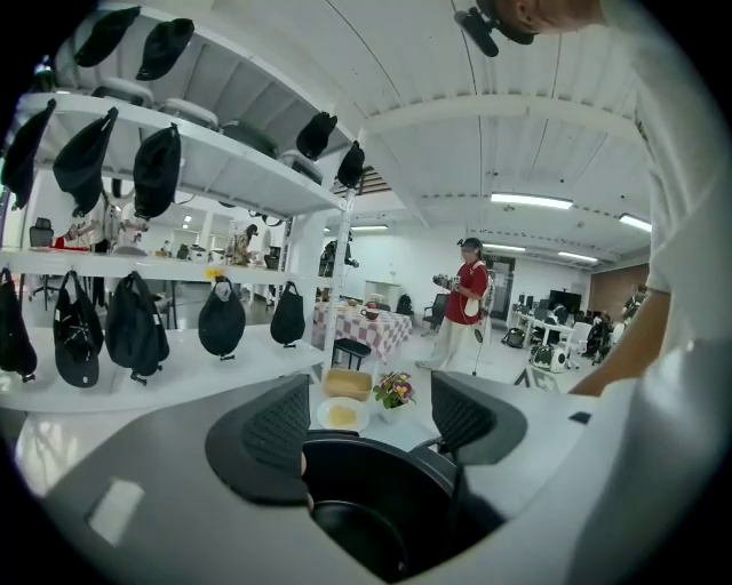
From the lens, the spot at pixel column 358, row 347 is about 1.51 meters away.
The estimated depth of the spot at pixel column 367, row 230 from the camera is 5.04 meters.
For the spot at pixel column 335, row 195 versus the spot at pixel column 307, row 289, the deeper object is the spot at pixel column 307, row 289.
The spot at pixel column 460, row 230 is at a depth of 4.02 meters.
Relative to the camera, the spot at pixel column 410, row 243 sits at a depth of 4.52 meters.
